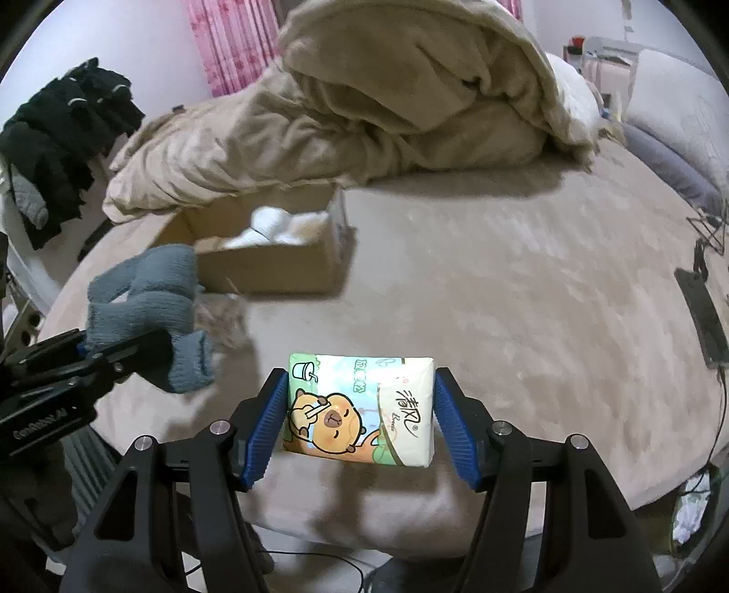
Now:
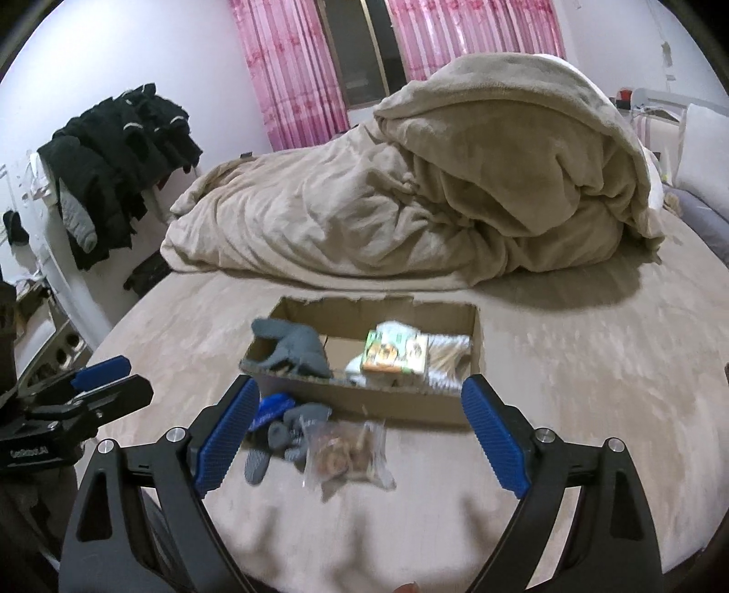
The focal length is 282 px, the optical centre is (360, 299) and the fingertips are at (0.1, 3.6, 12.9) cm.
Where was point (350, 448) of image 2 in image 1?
[210, 316]
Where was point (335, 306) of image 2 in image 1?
[222, 205]
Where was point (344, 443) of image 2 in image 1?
[206, 311]
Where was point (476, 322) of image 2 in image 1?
[334, 194]
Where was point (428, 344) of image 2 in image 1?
[292, 221]
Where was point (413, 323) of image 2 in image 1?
[282, 207]
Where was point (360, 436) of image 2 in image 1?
[221, 305]
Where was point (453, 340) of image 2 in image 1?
[317, 215]
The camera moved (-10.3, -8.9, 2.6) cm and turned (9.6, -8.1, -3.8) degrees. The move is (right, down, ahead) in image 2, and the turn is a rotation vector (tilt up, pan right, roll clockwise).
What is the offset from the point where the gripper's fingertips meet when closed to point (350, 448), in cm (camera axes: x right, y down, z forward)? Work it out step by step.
Same point in image 1: (210, 316)
Lens distortion: too large to triangulate
Depth ≈ 22.7 cm
Right of the camera ≈ -0.9 cm
Down from the camera ≈ 13.4 cm
From the fingertips = (right, down, depth) − fingertips = (-0.9, 13.4, 22.7) − (0.1, 3.6, 12.9) = (-1.0, 9.8, 9.8) cm
Would closing now pinch that exact spot? no
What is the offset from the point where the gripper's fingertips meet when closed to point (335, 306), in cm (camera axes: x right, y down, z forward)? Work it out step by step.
Same point in image 1: (222, 205)
Lens distortion: too large to triangulate
Depth ≈ 35.8 cm
Right of the camera = (x − centre x) × depth / focal length = (335 − 360) × 35.8 / 282 = -3.2 cm
Down from the camera = (y − centre y) × depth / focal length = (306 − 299) × 35.8 / 282 = 0.9 cm
From the fingertips = (right, down, depth) − fingertips = (-3.2, 0.9, 35.8) − (0.1, 3.6, 12.9) = (-3.3, -2.7, 22.9) cm
Would closing now pinch that exact spot? no
